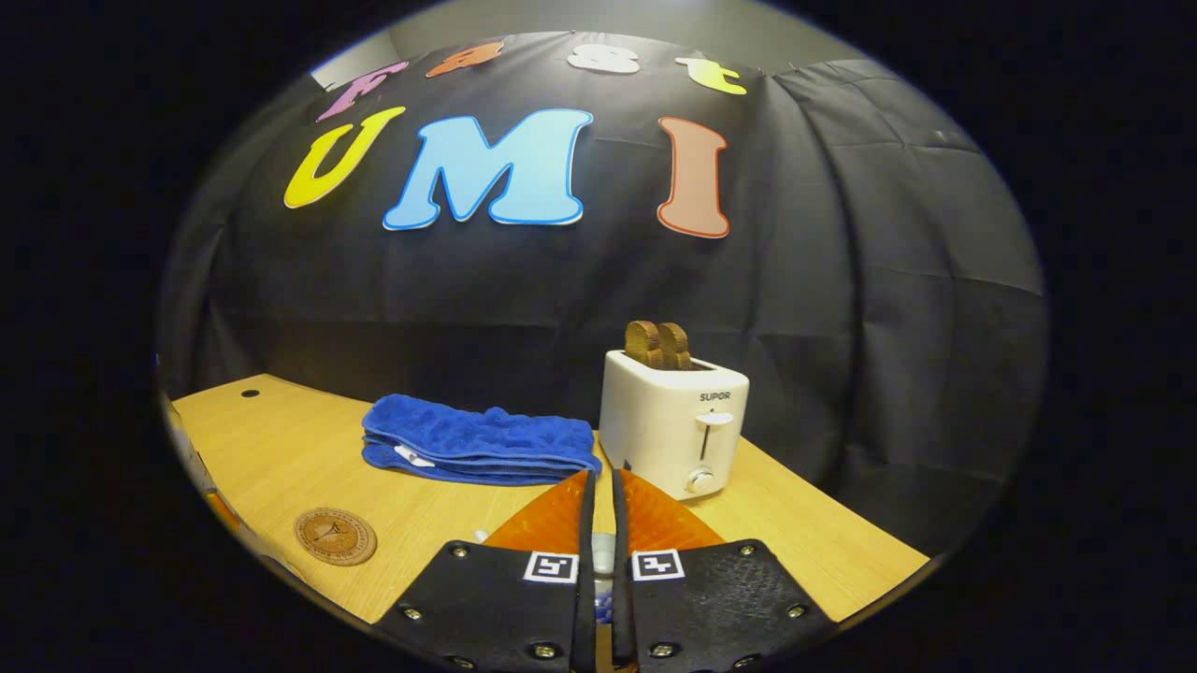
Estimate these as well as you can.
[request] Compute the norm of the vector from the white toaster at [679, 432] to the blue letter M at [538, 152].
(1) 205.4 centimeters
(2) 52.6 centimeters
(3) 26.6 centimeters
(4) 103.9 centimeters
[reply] 2
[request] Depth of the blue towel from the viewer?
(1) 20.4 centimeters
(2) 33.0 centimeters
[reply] 2
